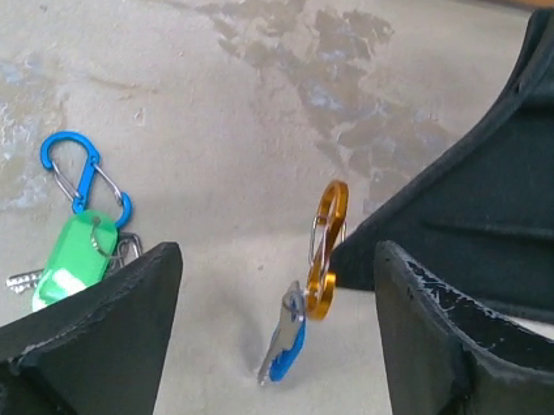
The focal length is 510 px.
**Find the distance between the spot at pixel (457, 313) and the camera.
a: 3.6 in
b: 2.0 in
c: 11.6 in
d: 6.4 in**
a

**Is it the case that the spot at pixel (468, 111) lies farther from the camera than the spot at pixel (167, 204)?
a: Yes
b: No**
a

**How far off is the spot at pixel (152, 225) from whoever took this picture?
a: 14.7 in
b: 9.3 in
c: 5.8 in
d: 3.7 in**
b

